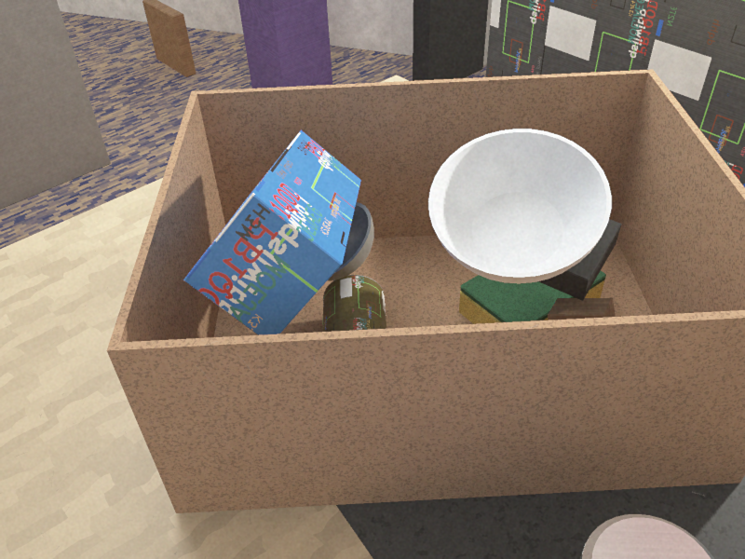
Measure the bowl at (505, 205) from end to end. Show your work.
True size ≈ 12.1 cm
Edge pixels: (428, 205), (610, 205)
Size in the image = 610 − 428 = 182 px
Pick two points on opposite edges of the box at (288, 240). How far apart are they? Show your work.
True size ≈ 6.5 cm
Edge pixels: (242, 205), (332, 275)
Size in the image = √((332 − 242)² + (275 − 205)²) = 114 px
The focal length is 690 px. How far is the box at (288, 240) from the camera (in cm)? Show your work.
Distance from the camera = focal length × true size / size in the image = 690 × 6.5 / 114 = 39.3 cm
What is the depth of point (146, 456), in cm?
52.4
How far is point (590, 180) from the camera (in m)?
0.483
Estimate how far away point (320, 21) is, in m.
2.649
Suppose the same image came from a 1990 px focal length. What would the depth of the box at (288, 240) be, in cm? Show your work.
Distance from the camera = focal length × true size / size in the image = 1990 × 6.5 / 114 = 113.5 cm
